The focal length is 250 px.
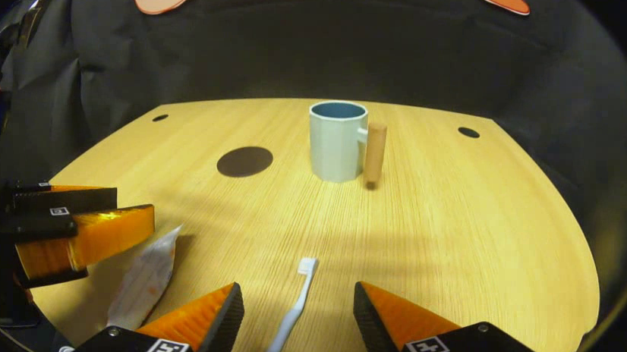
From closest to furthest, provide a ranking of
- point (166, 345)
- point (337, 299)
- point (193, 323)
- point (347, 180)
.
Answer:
point (166, 345), point (193, 323), point (337, 299), point (347, 180)

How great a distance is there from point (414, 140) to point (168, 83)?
0.760 m

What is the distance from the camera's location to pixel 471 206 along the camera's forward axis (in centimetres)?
28.1

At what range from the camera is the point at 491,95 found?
0.498 meters

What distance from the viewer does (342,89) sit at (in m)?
0.633

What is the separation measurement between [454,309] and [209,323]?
21.3cm

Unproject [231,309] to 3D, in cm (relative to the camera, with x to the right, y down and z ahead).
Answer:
(-4.4, 8.3, 11.0)

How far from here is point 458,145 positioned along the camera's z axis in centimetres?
41.3

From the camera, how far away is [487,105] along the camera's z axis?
1.729ft

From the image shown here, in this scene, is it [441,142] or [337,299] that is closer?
[337,299]

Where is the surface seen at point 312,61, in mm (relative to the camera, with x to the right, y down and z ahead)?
(3, -344, 582)

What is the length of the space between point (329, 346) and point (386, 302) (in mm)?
94

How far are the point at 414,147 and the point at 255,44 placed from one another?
50.8 centimetres

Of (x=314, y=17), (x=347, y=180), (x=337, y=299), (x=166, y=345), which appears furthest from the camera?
(x=314, y=17)

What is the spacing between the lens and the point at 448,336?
2.61 inches

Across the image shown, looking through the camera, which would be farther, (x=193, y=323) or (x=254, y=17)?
(x=254, y=17)

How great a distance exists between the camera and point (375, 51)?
0.517m

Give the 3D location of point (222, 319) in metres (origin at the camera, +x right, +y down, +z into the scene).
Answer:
(-0.043, 0.080, 0.094)

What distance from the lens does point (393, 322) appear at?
9.2 cm

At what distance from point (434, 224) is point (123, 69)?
37.41 inches

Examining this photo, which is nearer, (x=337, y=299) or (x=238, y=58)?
(x=337, y=299)

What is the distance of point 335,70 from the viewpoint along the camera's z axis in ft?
1.945

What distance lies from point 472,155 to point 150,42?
91.7 cm
